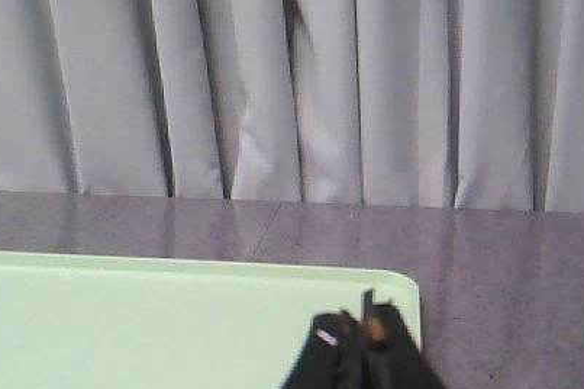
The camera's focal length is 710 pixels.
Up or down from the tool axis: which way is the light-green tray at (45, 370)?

It's down in the gripper's frame.

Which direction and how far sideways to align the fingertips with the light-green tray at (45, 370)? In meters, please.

Approximately 0.185 meters left.

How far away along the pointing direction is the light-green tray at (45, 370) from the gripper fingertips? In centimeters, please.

I'd say 26.3 centimeters.

